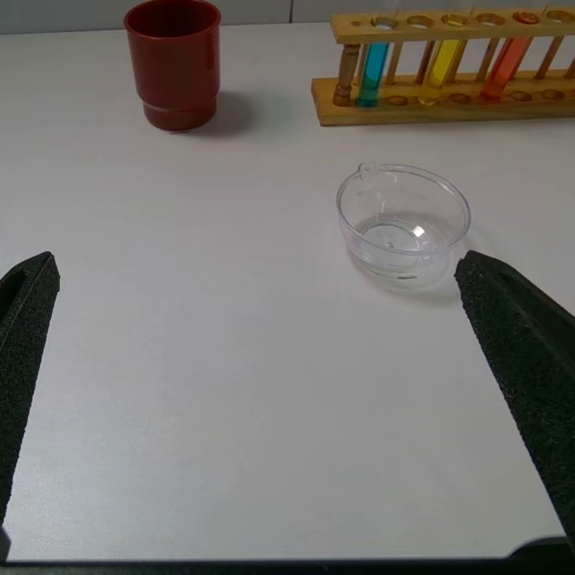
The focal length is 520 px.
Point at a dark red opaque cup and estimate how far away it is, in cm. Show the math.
Position in the image: (184, 93)
Endpoints: (132, 65), (218, 65)
Size in the image = 218 - 132 = 86 px
Actual size ≈ 7.3 cm
Depth = focal length * actual size / size in the image = 520 * 7.3 / 86 = 44.1 cm
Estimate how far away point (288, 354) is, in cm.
32.0
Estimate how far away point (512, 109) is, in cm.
46.5
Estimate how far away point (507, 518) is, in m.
0.257
